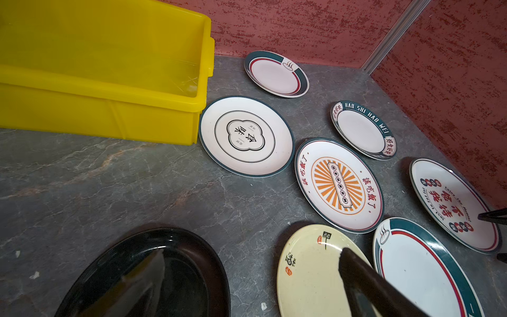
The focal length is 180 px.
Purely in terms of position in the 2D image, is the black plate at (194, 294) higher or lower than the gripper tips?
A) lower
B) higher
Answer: A) lower
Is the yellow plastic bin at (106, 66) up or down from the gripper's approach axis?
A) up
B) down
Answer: A) up
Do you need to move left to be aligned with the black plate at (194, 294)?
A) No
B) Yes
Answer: B) Yes
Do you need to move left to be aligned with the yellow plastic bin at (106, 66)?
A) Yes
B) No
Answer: A) Yes
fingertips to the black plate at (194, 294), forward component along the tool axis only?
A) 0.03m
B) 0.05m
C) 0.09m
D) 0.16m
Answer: B) 0.05m
